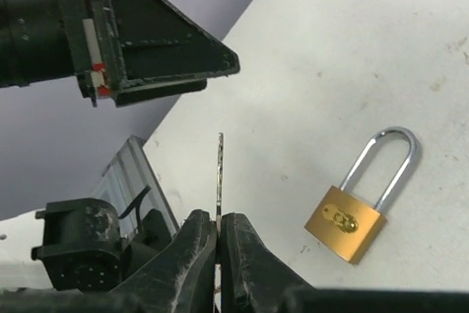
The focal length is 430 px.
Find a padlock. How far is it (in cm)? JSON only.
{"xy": [347, 222], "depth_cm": 34.5}
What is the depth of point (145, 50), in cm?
25.6
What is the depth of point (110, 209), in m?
0.44
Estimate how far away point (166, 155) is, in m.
0.62
